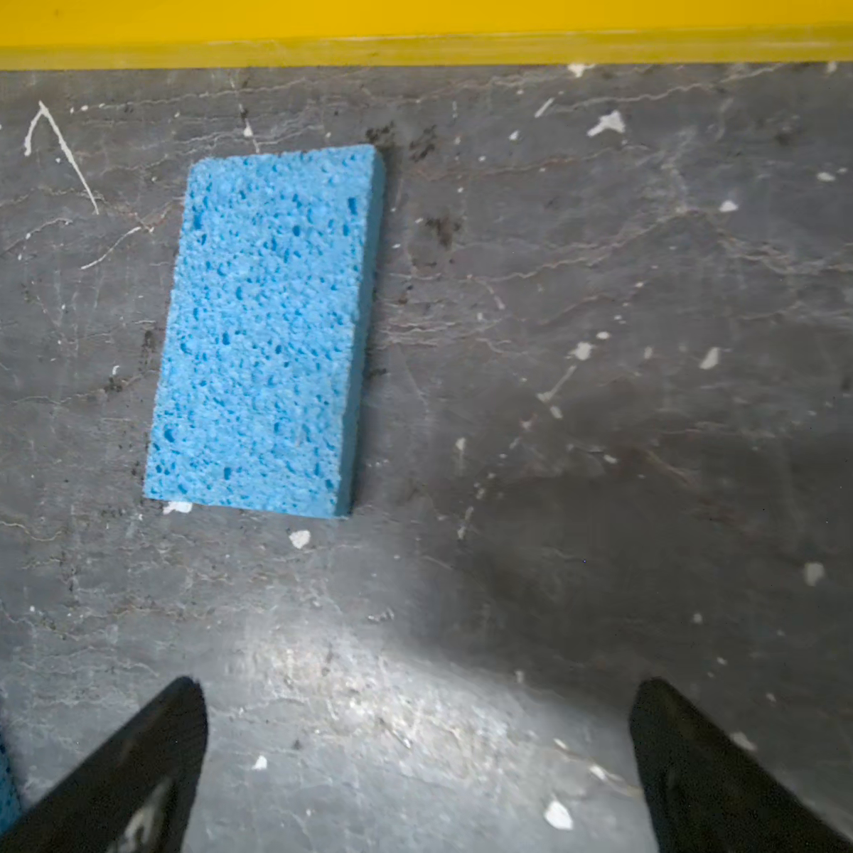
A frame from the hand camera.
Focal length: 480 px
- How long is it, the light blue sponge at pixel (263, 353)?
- 11.9 centimeters
